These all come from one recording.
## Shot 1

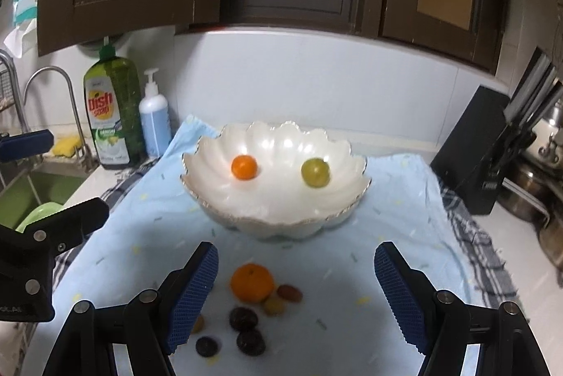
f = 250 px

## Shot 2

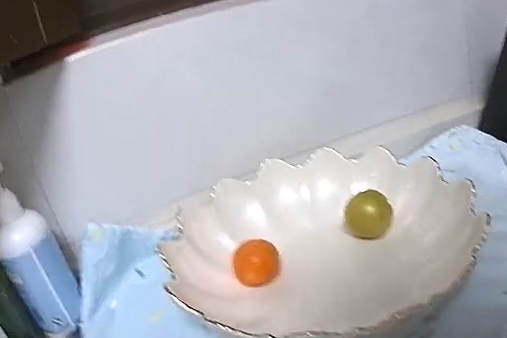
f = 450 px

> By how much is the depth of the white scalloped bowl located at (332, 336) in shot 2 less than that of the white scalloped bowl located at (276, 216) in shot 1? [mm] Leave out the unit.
91
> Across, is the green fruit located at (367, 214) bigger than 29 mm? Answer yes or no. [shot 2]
yes
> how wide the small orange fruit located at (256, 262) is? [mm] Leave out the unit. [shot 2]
45
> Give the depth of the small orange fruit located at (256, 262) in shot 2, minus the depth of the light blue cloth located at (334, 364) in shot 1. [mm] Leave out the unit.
215
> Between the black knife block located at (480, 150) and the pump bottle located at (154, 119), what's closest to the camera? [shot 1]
black knife block
